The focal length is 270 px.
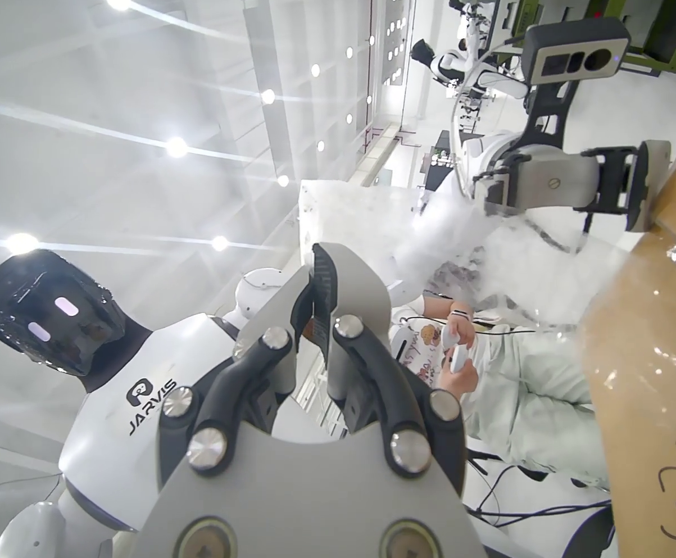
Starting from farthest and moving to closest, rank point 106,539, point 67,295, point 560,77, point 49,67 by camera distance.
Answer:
point 49,67, point 67,295, point 106,539, point 560,77

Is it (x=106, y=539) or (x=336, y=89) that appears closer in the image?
(x=106, y=539)

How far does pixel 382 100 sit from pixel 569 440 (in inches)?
295.88

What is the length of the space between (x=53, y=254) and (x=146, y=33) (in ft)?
12.18

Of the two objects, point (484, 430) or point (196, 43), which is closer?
point (484, 430)

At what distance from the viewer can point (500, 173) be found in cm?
19.9

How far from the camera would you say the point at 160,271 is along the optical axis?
3.39 metres

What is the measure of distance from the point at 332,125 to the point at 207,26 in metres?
2.97

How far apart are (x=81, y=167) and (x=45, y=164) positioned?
30.4cm

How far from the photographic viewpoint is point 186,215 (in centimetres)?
349.7

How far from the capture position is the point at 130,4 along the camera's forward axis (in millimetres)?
2176

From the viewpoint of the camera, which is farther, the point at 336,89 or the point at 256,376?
the point at 336,89

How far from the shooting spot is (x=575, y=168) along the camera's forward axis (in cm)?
19.5

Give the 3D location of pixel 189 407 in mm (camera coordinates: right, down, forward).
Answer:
(-38, 32, 66)

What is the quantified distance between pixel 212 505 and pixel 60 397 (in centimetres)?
416.1

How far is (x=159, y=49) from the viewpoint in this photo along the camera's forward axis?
8.566 feet

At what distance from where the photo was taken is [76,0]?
6.030 feet

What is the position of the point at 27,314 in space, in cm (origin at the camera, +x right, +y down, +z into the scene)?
(-46.1, 5.6, 34.7)

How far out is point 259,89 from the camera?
13.173ft

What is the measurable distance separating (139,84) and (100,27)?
575 millimetres

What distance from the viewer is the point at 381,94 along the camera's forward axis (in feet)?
20.50

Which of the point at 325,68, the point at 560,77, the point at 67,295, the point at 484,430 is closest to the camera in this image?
the point at 560,77

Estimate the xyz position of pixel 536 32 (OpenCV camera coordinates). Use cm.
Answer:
(14.6, -17.8, 17.5)
